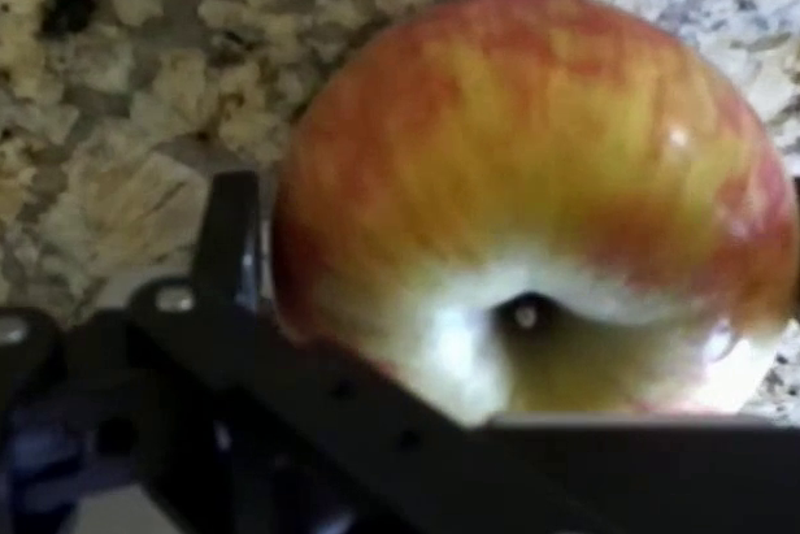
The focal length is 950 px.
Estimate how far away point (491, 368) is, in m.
0.14
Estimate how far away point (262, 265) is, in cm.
15.5
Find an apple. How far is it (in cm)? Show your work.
Position in the image: (537, 225)
Endpoints: (272, 217), (795, 193)
Size in pixels = sqrt((795 - 272)**2 + (217 - 193)**2) = 524 px
Physical size ~ 7.4 cm
Distance = focal length * physical size / size in pixels = 950 * 7.4 / 524 = 13.4 cm
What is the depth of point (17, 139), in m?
0.20
